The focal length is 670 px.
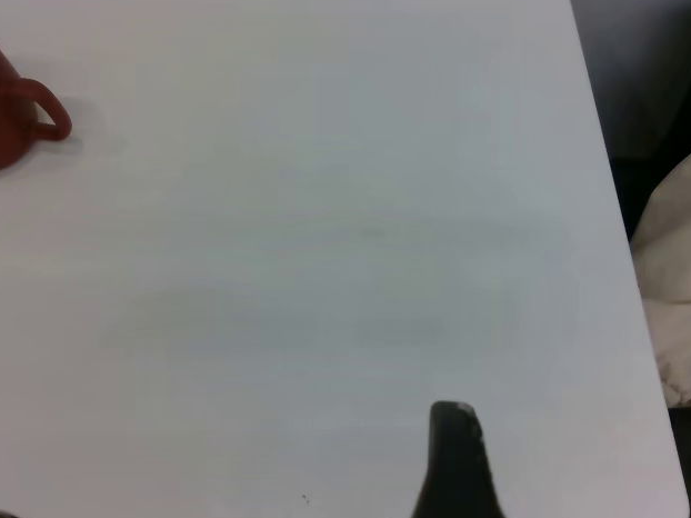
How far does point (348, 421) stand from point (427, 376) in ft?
0.20

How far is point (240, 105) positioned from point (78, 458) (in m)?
0.31

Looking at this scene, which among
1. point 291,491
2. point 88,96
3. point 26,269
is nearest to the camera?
point 291,491

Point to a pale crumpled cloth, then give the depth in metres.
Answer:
(673,292), 0.654 metres

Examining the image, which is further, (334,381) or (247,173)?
(247,173)

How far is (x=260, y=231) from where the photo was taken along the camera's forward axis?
515mm

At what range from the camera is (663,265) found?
669mm

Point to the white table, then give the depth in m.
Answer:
(328,271), 0.500 m

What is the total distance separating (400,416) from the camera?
44.7 centimetres

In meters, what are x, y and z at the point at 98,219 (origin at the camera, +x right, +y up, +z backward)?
(-0.188, 0.030, -0.517)

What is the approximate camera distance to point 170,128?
1.849 feet

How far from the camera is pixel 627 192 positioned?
828 millimetres

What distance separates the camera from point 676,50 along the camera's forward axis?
3.362 feet

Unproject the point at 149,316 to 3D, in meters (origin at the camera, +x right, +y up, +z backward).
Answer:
(-0.138, -0.040, -0.478)

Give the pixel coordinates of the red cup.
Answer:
(8, 127)

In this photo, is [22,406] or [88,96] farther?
[88,96]

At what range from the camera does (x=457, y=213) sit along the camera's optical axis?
1.733 feet

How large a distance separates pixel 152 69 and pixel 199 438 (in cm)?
33.3

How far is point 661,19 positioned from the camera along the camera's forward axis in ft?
3.22

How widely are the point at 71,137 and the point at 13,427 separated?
24.0 centimetres
